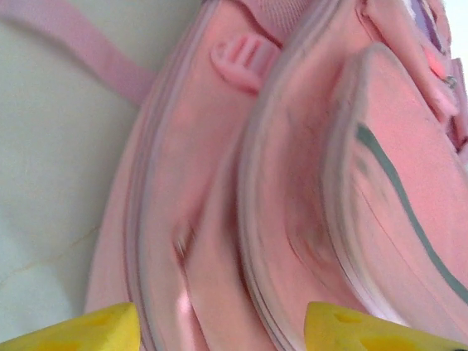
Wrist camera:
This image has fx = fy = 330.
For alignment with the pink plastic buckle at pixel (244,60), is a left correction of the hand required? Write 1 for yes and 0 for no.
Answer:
0
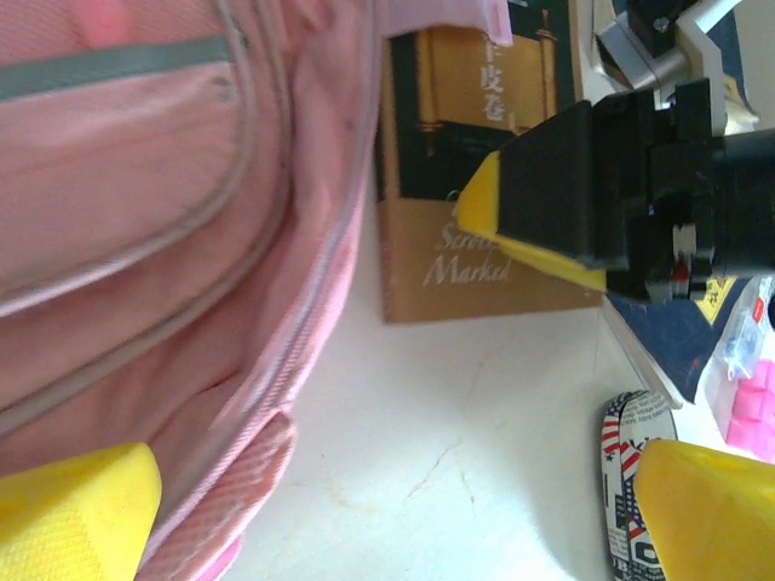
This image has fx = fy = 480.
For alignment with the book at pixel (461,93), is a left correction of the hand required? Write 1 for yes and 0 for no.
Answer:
0
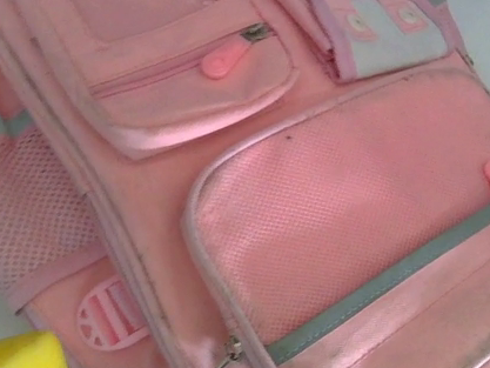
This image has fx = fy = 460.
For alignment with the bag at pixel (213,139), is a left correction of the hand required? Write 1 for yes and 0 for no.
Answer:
1
